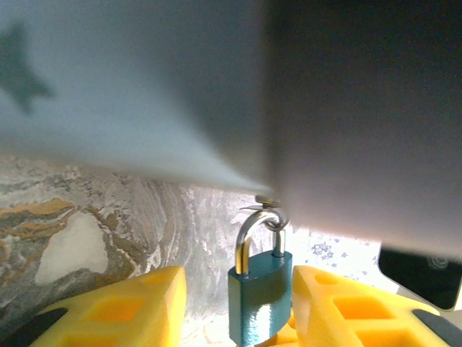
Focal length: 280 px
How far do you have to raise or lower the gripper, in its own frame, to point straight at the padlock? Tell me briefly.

Estimate: 0.5 cm up.

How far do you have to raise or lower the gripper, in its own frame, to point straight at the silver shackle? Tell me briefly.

Estimate: 2.0 cm up.

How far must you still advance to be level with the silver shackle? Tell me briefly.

0.8 cm from the fingertips.

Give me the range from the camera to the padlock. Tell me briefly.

8.7 cm.

